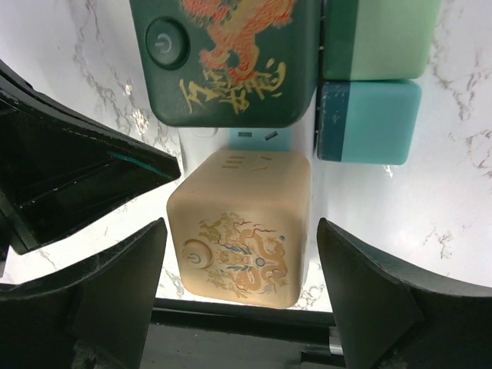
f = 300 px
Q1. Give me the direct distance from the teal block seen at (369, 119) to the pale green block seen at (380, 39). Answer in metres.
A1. approx. 0.036 metres

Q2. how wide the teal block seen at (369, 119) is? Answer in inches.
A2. approx. 1.8 inches

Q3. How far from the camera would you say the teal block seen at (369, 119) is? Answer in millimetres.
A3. approx. 147 millimetres

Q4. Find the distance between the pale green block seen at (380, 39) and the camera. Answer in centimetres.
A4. approx. 13.1 centimetres

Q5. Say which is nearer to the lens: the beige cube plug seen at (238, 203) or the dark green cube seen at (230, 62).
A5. the dark green cube

